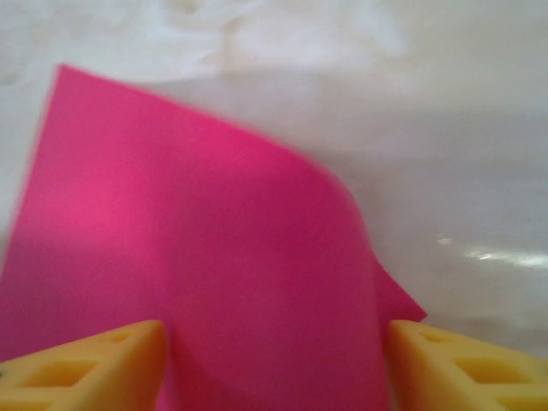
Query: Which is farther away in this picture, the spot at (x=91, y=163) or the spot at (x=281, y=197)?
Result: The spot at (x=91, y=163).
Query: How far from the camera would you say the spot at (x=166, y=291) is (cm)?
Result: 10.5 cm.
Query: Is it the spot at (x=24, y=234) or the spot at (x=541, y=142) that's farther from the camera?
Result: The spot at (x=24, y=234).
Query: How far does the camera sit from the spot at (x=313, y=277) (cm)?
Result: 9.4 cm.
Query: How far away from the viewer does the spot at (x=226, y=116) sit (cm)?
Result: 11.0 cm.
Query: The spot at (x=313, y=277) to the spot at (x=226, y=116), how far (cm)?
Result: 5.9 cm.
